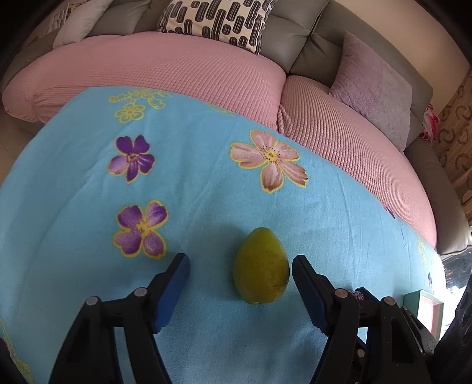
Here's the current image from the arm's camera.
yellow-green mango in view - yes
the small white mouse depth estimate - small white mouse not visible
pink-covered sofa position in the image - <183, 74>
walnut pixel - can't see any walnut
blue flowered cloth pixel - <206, 183>
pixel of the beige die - not visible
